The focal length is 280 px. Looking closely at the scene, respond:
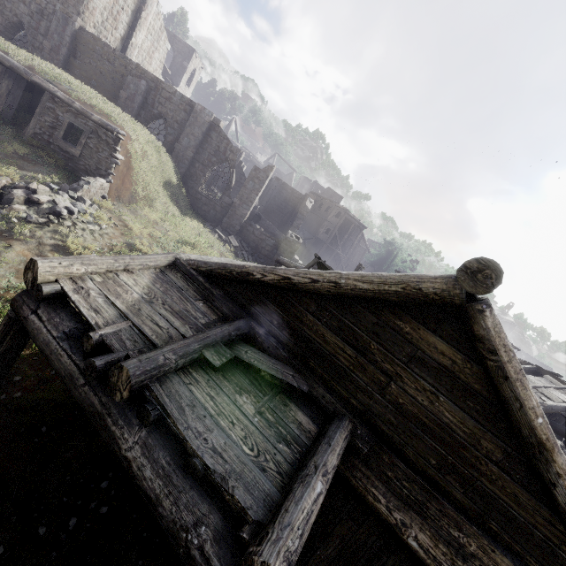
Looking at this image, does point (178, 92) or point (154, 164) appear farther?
point (178, 92)

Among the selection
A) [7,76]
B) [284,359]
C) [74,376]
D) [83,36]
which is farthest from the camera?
[83,36]

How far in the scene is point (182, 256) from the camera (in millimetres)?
5945

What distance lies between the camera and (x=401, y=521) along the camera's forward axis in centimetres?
382

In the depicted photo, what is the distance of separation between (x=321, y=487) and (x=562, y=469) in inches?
107

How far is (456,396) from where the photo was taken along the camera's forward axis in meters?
3.69

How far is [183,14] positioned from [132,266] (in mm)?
82826

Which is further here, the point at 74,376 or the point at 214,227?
the point at 214,227

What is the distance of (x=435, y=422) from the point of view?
3824 mm

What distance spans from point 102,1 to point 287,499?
29010 millimetres

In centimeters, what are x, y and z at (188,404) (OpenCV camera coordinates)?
(-110, 142, 331)

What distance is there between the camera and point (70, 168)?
1280 cm

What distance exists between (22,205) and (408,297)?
12157mm

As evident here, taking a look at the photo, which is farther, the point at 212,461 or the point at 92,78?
the point at 92,78

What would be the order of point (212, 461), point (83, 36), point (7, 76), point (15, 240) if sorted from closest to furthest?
1. point (212, 461)
2. point (15, 240)
3. point (7, 76)
4. point (83, 36)

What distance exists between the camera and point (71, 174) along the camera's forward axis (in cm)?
1252

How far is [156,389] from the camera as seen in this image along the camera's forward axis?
3236 millimetres

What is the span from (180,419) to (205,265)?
10.1ft

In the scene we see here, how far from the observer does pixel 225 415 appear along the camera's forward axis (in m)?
3.46

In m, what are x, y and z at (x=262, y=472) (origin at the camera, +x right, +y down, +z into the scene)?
(-0.23, 2.07, 3.09)

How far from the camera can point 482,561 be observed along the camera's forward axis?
352 cm

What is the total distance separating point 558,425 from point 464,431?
62.1 feet

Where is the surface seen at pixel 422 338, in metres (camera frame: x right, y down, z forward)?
(1.89, 0.75, 3.85)
